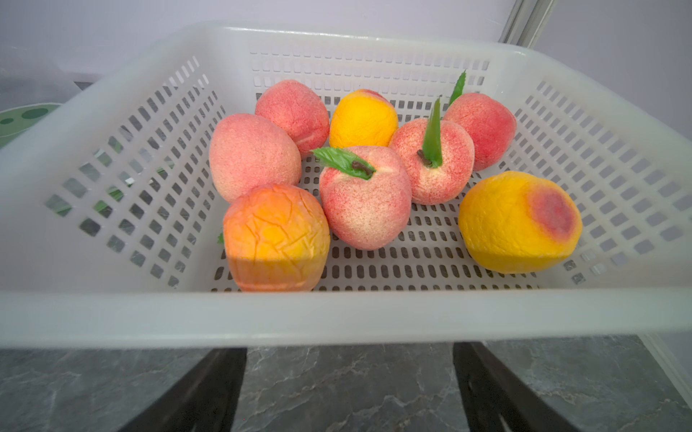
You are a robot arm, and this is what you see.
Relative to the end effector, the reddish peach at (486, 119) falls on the right.
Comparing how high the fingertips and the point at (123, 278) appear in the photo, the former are lower.
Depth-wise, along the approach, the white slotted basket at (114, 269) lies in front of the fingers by 3.1 cm.
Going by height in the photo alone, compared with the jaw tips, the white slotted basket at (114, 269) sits higher.
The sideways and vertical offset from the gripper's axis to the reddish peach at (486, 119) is 12.5 cm right and 5.8 cm up.
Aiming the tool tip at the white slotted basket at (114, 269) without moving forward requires 11.6 cm left and 1.0 cm up.
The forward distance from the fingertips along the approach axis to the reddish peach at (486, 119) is 17.1 cm.
